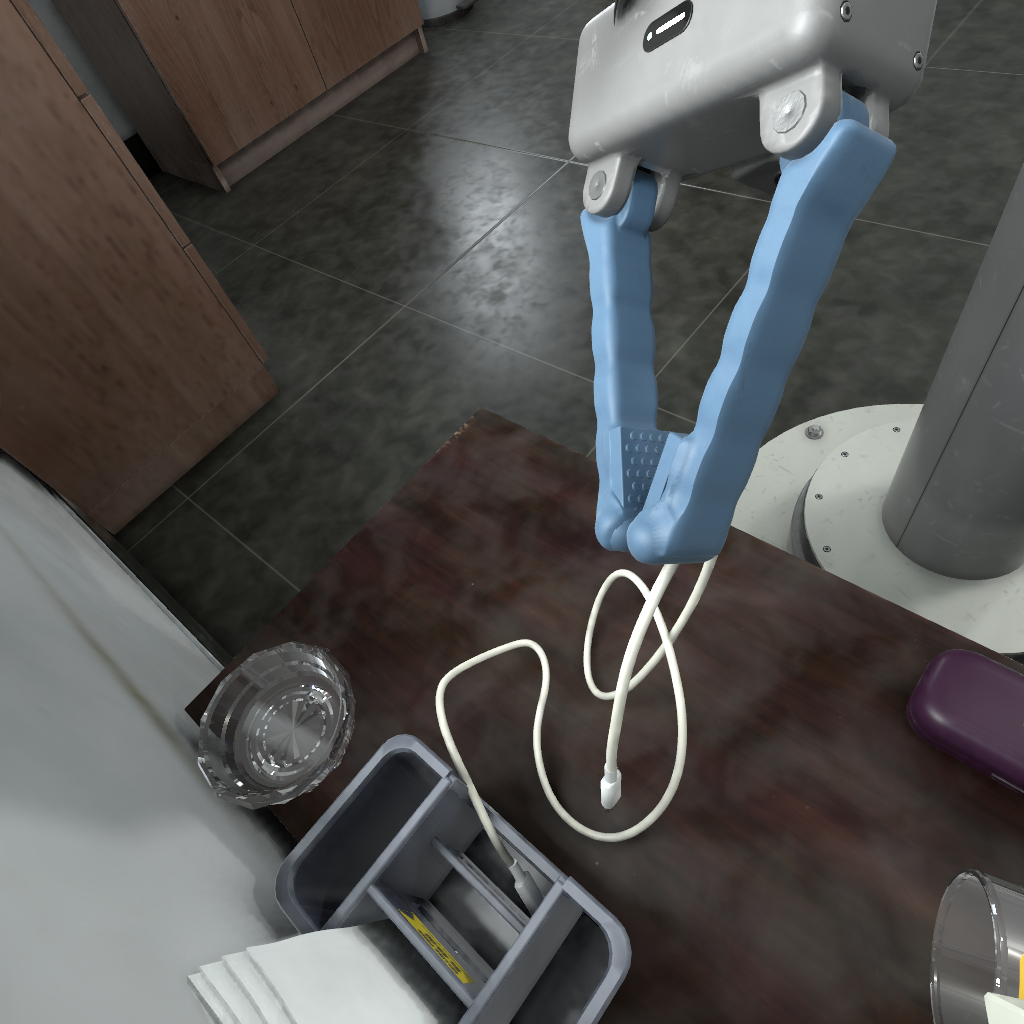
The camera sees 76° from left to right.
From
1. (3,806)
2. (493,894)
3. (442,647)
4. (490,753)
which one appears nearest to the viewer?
(3,806)

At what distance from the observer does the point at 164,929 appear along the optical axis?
0.22 meters

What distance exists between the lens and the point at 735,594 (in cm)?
41.5

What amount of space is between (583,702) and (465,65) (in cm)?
232.6

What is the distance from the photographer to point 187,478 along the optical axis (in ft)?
4.16

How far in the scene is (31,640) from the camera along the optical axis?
378 mm

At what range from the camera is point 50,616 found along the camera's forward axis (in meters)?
0.45

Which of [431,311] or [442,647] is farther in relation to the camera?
[431,311]

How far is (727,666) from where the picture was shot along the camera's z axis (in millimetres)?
390

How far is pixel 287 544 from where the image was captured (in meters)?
1.12

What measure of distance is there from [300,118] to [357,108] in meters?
0.19

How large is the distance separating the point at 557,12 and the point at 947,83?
1.31 metres

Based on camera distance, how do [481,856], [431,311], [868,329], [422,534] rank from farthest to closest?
[431,311]
[868,329]
[422,534]
[481,856]

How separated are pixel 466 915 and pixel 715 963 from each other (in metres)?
0.12

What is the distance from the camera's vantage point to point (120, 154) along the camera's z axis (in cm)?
97.4

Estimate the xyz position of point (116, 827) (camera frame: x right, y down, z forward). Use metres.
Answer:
(-0.157, 0.125, 0.260)

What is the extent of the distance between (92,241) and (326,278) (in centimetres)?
62.4

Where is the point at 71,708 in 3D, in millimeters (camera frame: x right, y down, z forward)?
(-224, 100, 333)

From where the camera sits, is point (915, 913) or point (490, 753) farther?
point (490, 753)

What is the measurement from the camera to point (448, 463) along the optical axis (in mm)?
531

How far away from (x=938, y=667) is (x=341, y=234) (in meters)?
1.68

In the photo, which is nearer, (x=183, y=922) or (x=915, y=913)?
(x=183, y=922)

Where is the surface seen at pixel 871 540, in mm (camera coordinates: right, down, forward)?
(409, 32, 746)
